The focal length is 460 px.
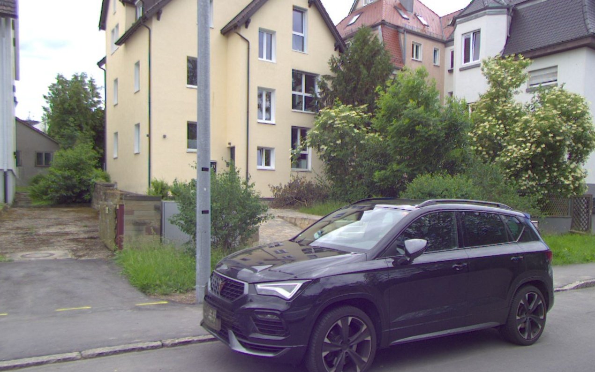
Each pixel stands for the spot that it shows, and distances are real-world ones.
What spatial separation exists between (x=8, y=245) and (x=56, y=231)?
1.91 meters

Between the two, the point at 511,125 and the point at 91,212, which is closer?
the point at 91,212

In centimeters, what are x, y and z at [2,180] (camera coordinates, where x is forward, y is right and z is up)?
(1771, -1136, 18)

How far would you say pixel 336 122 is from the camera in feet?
62.0

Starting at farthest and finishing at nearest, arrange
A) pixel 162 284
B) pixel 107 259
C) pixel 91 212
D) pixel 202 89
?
pixel 91 212
pixel 107 259
pixel 162 284
pixel 202 89

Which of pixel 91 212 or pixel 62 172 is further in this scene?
pixel 62 172

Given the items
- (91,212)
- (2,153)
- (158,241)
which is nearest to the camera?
(158,241)

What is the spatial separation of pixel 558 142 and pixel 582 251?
747 centimetres

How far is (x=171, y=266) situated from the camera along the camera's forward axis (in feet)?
27.0

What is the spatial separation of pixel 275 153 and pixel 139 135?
675 cm

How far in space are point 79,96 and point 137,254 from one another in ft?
86.4

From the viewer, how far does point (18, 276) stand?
7.36m

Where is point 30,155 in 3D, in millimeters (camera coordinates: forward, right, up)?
(31289, -18093, 1989)

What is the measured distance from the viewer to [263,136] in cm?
2327

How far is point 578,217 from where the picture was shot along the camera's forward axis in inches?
875

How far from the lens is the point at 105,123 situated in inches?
1138

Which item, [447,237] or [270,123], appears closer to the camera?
[447,237]

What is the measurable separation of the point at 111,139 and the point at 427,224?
85.1 ft

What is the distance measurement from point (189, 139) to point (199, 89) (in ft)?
54.4

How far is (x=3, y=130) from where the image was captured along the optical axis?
17621 mm

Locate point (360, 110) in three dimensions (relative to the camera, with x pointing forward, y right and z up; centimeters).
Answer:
(2248, 301, 345)

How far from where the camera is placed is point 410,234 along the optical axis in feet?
14.2

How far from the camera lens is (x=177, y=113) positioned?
73.0ft
